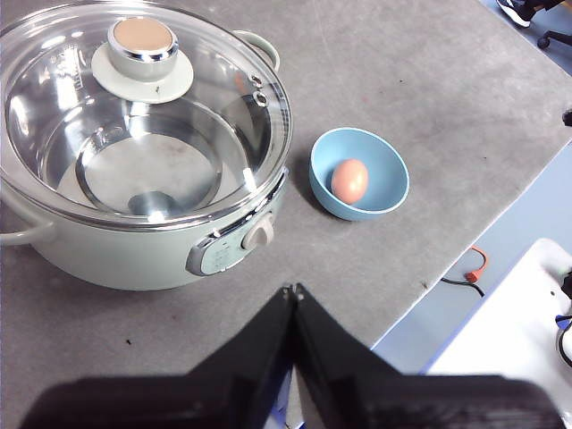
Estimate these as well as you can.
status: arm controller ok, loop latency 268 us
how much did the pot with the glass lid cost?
I can't tell the price of the pot from a photo.

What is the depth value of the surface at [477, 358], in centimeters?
48 centimeters

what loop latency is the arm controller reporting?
268 us

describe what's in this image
A large pot with a clear lid sits on a grey table next to a small blue bowl holding an egg-like object, with a dark gripper at the bottom edge.

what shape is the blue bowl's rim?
The blue bowl's rim is round.

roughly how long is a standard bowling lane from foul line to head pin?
About 18 metres (60 feet)

